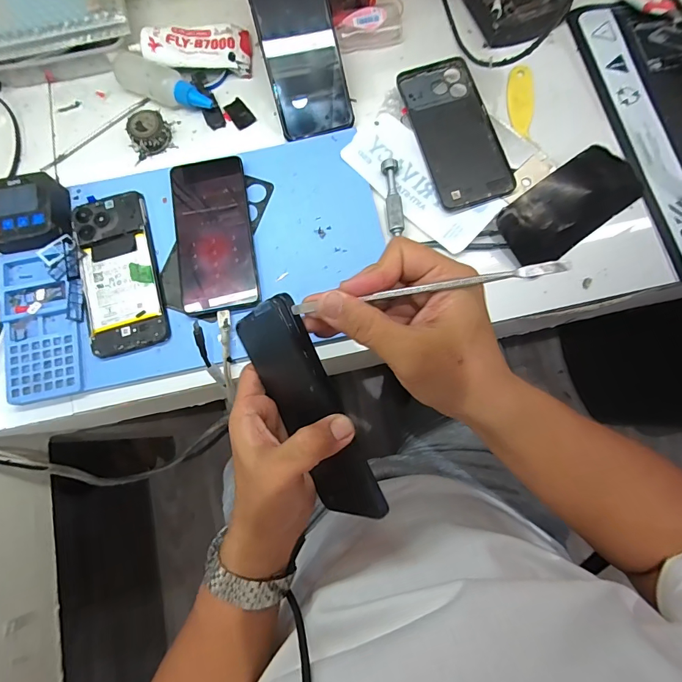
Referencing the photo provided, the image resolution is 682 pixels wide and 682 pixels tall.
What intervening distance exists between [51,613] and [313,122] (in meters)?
0.605

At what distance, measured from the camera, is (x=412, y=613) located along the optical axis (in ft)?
0.864

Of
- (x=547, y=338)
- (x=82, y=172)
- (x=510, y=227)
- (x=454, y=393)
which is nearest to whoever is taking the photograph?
(x=454, y=393)

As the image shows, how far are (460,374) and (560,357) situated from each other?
3.661 ft

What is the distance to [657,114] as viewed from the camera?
0.437 m

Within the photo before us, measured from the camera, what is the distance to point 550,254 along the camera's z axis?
1.323 ft

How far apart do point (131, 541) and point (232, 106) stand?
3.608 ft

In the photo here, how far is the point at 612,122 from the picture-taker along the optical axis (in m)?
0.439

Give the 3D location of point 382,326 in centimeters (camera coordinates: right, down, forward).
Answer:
(2.4, -0.8, 22.7)

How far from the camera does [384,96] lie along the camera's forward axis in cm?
44.4

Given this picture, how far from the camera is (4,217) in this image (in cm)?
38.2

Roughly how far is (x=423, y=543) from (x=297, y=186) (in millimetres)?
359

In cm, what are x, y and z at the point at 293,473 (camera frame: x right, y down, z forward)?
(-2.9, 8.0, 23.7)

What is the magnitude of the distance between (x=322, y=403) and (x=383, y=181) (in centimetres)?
26.4

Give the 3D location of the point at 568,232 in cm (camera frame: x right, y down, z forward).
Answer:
(23.3, -11.1, 40.5)

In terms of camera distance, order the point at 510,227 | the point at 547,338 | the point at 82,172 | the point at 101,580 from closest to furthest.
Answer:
the point at 510,227, the point at 82,172, the point at 101,580, the point at 547,338

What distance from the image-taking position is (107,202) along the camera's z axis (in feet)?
1.340

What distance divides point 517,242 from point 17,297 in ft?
1.630

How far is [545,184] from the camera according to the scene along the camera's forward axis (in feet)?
1.304

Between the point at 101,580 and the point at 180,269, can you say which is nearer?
the point at 180,269

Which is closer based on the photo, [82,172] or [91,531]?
[82,172]

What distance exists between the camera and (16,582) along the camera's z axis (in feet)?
1.313

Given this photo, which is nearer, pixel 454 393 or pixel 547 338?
pixel 454 393
